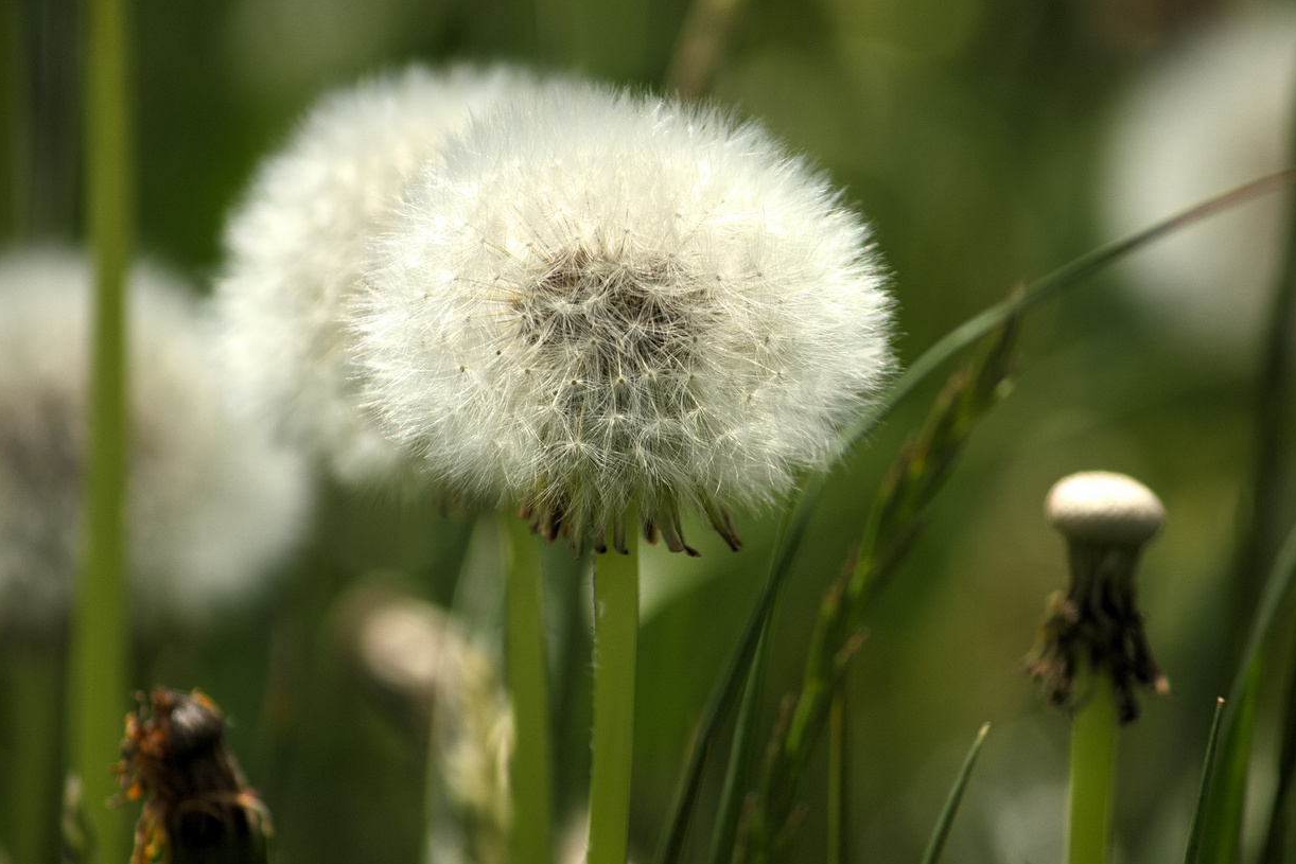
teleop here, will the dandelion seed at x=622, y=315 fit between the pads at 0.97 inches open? No.
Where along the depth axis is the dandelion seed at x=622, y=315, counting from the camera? 0.195 meters.
